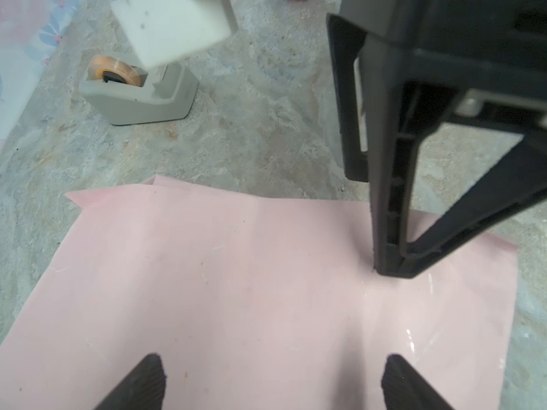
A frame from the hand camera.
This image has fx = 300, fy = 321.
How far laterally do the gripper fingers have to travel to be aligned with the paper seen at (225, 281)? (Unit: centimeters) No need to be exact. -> left by 3
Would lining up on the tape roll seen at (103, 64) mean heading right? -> No.
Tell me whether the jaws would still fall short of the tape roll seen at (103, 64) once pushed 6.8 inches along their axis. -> Yes.
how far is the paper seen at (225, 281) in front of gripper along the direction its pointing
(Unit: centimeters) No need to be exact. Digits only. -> 6
